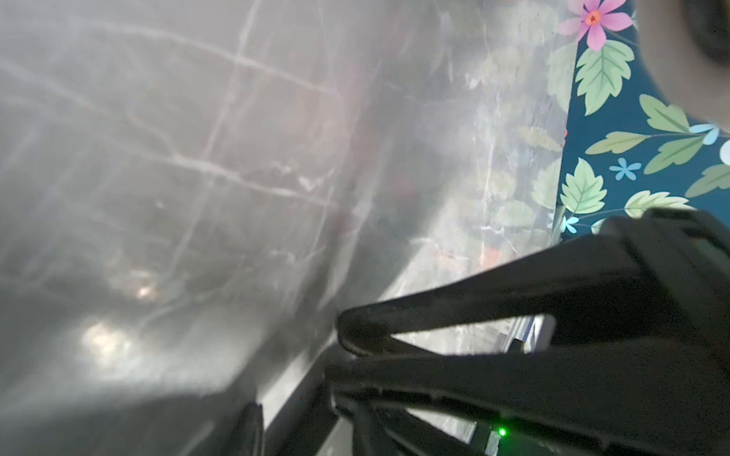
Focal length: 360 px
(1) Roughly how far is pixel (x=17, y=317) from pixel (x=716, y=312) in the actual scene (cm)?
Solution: roughly 13 centimetres
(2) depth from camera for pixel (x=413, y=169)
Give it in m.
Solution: roughly 0.14 metres
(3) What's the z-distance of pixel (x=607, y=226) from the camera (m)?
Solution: roughly 0.12 metres
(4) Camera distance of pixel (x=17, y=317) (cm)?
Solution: roughly 5 centimetres
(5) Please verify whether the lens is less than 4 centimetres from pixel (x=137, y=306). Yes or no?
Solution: no
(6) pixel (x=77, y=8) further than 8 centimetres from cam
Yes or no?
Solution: no
